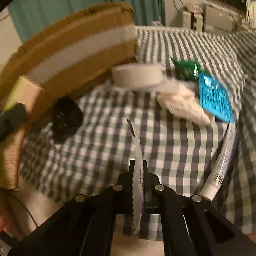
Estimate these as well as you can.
Quick check: how far is the point at x=169, y=36 from the point at x=55, y=136? Use a full sentence. -> In the real scene, the point at x=169, y=36 and the point at x=55, y=136 are separated by 43.1 cm, point to point.
Need depth of the point at x=143, y=143 from the camera. Use a full sentence. -> The estimated depth of the point at x=143, y=143 from the camera is 16.0 cm.
What is the depth value of the point at x=195, y=189? Use a full sentence. -> The estimated depth of the point at x=195, y=189 from the camera is 11.7 cm.
Any idea how far the point at x=170, y=186 is from the point at x=143, y=143? Use a full sentence. -> The vector from the point at x=170, y=186 to the point at x=143, y=143 has a length of 6.7 cm.
Compute the depth of the point at x=55, y=136 in camera coordinates. Use a full sentence. -> From where the picture was taken, the point at x=55, y=136 is about 18.2 cm away.
What is the distance between the camera and the point at x=169, y=36? Use a full sentence. -> The point at x=169, y=36 has a depth from the camera of 30.7 cm.
What's the distance to the point at x=64, y=62 from the camera position? Use a full sentence. -> Along the camera's viewing axis, the point at x=64, y=62 is 14.6 cm out.
Give the 3D distance separating the point at x=70, y=115 and the point at x=64, y=62. Use a full sentence. -> Measured in 3D, the distance from the point at x=70, y=115 to the point at x=64, y=62 is 8.7 cm.
